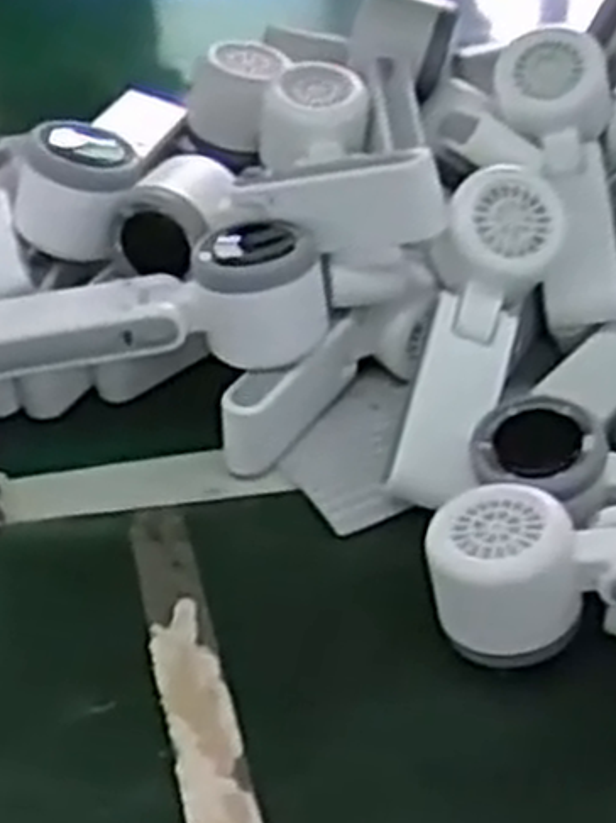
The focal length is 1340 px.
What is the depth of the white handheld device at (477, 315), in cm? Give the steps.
Endpoints: (525, 169), (404, 501)
Physical size ≈ 16.3 cm
Apparent size = √((525 - 404)² + (501 - 169)²) = 353 px
Distance from the camera = focal length · physical size / apparent size = 1340 · 16.3 / 353 = 61.9 cm
